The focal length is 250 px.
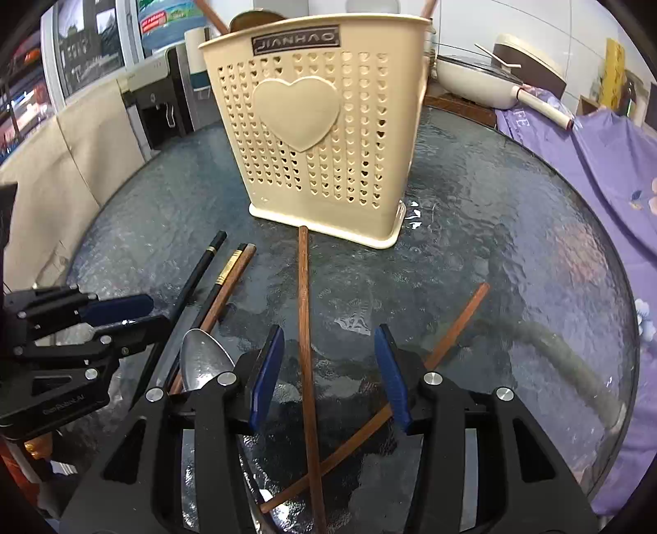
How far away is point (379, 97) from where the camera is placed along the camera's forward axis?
10.4 cm

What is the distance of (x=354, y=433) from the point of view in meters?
0.109

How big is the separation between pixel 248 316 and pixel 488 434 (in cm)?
14.6

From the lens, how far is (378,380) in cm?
12.7

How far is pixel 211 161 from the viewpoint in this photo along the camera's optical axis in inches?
12.23

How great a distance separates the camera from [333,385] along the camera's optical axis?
0.127 meters

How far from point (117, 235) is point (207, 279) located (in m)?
0.174

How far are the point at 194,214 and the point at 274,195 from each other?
4.08 inches

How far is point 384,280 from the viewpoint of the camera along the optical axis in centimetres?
17.0

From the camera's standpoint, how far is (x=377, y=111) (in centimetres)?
11.0

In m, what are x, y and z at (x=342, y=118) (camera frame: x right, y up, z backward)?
(0.008, 0.079, -0.120)

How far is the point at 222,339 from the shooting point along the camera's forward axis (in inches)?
5.76

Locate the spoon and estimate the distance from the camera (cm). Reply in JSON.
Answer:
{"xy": [201, 362], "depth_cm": 12.4}

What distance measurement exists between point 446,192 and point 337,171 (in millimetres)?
143

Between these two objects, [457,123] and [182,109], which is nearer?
[457,123]

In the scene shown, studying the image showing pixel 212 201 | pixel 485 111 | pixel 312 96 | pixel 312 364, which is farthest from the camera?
pixel 485 111

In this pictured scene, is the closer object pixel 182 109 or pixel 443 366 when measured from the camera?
pixel 443 366

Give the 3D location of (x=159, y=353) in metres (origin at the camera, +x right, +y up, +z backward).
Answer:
(-0.116, -0.061, -0.139)
